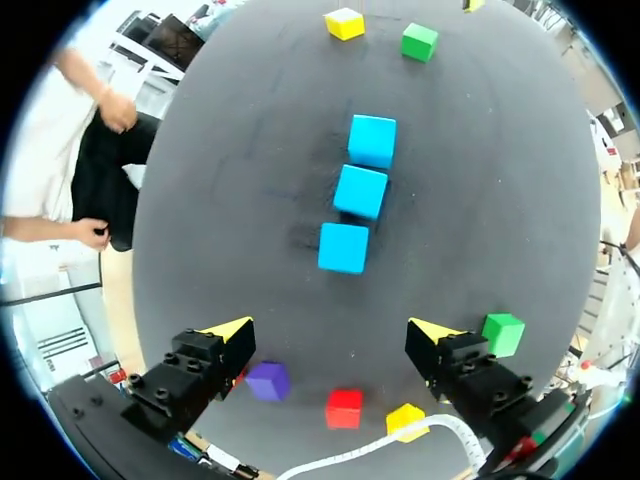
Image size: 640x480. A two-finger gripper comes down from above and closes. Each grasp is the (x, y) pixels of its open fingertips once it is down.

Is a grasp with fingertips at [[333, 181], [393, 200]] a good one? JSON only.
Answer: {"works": true}

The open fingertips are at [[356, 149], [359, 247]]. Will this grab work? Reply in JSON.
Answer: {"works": false, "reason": "blocked"}

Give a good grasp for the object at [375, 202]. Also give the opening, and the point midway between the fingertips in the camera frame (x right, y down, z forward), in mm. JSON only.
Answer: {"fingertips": [[328, 188], [395, 205]], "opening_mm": 53, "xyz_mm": [24, -36, 154]}

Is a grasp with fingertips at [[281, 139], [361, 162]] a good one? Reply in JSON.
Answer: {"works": false, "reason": "finger_hits_object"}

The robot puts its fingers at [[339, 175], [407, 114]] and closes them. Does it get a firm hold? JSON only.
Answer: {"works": false, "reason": "blocked"}

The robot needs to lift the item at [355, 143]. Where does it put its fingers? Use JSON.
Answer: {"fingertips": [[338, 144], [406, 154]]}

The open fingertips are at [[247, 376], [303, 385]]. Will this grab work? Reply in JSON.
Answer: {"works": true}

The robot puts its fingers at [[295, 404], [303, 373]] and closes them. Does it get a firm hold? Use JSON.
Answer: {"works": false, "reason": "slips"}

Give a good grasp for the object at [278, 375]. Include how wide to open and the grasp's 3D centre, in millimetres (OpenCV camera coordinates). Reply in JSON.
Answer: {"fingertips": [[246, 371], [299, 380]], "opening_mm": 63, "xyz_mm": [-60, 135, 179]}

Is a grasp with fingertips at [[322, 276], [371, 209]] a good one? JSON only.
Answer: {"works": false, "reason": "blocked"}

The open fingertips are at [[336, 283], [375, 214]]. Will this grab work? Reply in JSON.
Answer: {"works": false, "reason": "blocked"}

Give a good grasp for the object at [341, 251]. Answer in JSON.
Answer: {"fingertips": [[312, 244], [382, 249]]}

